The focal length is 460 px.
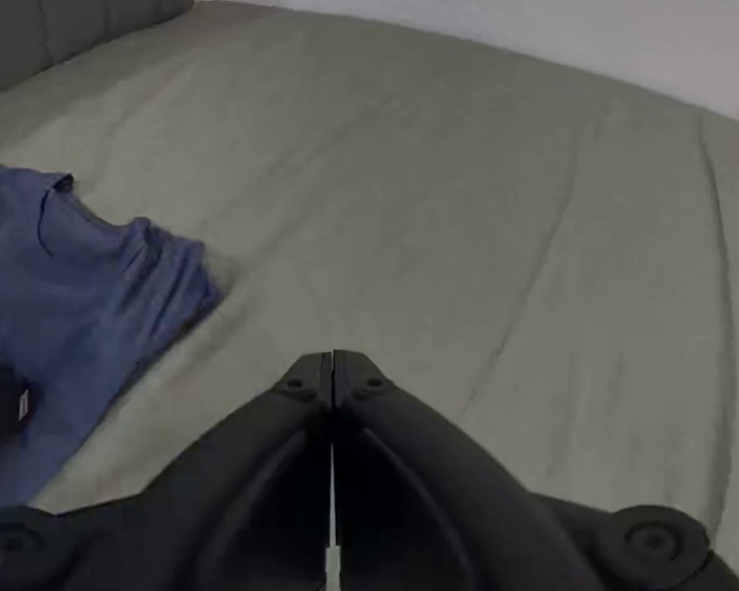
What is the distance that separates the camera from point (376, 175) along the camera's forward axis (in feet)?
1.603

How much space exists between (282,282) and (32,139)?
415mm

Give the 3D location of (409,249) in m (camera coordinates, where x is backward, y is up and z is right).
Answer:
(-0.417, 0.041, 0.036)

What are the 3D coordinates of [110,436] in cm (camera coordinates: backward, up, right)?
(-26.9, -10.4, -16.6)

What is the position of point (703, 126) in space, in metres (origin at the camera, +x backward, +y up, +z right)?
(-0.714, 0.278, 0.672)

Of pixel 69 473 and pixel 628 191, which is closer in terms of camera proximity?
pixel 69 473

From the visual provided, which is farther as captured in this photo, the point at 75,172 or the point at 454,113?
the point at 454,113

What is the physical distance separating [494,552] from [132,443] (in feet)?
0.912

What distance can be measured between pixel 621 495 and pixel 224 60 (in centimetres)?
78.0

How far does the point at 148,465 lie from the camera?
26.3cm

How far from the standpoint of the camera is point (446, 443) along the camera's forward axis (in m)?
0.081

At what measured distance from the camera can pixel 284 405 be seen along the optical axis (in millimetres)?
93

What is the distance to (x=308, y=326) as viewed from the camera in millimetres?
351

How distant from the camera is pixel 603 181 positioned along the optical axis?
20.90 inches

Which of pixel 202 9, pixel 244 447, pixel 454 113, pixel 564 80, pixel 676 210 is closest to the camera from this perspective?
pixel 244 447

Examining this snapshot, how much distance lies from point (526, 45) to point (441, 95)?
377mm

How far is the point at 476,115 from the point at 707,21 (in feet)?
2.079

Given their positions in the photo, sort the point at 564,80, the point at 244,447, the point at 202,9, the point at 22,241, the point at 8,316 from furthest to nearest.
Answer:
the point at 202,9 → the point at 564,80 → the point at 22,241 → the point at 8,316 → the point at 244,447

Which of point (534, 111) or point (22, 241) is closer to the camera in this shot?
point (22, 241)

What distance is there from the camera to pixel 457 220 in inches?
17.77

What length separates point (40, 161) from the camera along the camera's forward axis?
1.435 feet

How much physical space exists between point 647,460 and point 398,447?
31.1cm

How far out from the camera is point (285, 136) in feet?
1.718
